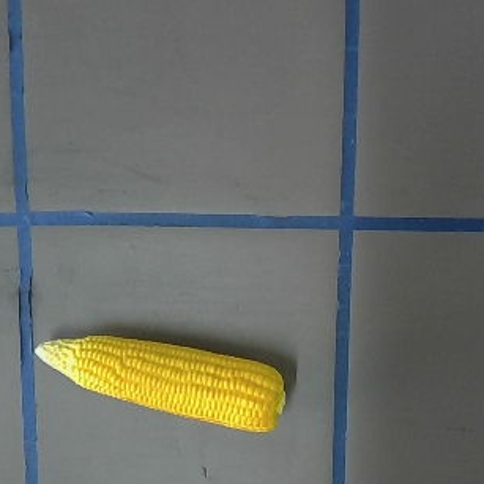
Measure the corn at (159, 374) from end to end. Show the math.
Actual size ≈ 18.5 cm
Edge pixels: (37, 347), (284, 403)
Apparent size = sqrt((284 - 37)^2 + (403 - 347)^2) = 253 px
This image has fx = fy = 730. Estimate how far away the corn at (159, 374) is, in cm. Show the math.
Distance = focal length * actual size / apparent size = 730 * 18.5 / 253 = 53.4 cm
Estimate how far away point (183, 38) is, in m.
0.52
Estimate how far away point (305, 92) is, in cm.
51.6
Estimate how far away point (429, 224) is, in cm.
52.3
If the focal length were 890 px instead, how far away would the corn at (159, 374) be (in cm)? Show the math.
Distance = focal length * actual size / apparent size = 890 * 18.5 / 253 = 65.1 cm
